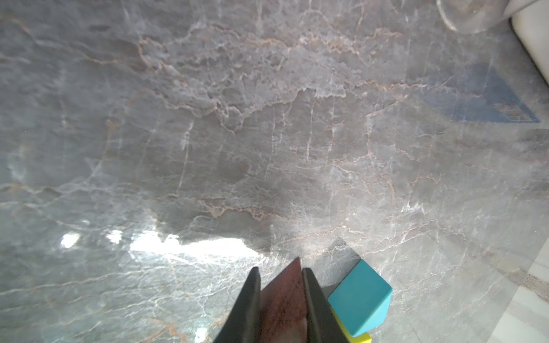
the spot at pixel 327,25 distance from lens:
3.6 inches
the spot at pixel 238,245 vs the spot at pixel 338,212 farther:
the spot at pixel 338,212
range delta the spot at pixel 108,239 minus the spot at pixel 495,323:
-12.6 inches
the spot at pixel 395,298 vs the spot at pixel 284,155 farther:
the spot at pixel 395,298
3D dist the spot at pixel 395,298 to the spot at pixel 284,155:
7.8 inches
